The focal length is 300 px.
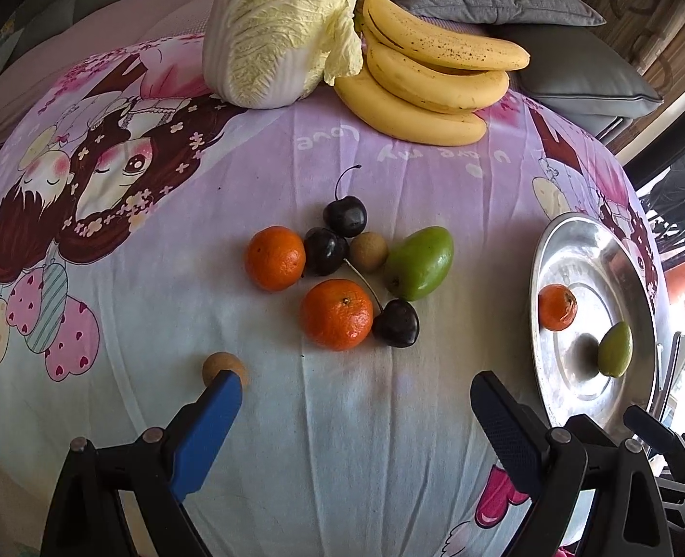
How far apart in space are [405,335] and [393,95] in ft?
0.658

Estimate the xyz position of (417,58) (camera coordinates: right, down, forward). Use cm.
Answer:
(6.2, -19.1, 19.6)

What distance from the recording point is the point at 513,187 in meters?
0.239

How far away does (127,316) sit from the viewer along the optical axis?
0.158m

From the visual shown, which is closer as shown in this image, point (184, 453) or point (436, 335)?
point (184, 453)

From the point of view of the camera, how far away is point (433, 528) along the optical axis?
0.441 feet

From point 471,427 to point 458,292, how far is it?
0.311ft

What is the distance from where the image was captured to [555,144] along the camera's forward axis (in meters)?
0.299

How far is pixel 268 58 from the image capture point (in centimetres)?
16.3

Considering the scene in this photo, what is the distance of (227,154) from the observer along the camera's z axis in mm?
209

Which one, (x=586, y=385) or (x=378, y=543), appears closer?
(x=378, y=543)

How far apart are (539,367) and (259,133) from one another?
274 millimetres

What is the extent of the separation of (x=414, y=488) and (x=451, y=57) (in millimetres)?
328

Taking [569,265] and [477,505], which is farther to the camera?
[569,265]

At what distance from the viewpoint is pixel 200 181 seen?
0.651 feet

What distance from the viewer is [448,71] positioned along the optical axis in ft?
0.688

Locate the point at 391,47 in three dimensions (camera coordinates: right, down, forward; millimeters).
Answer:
(38, -196, 191)
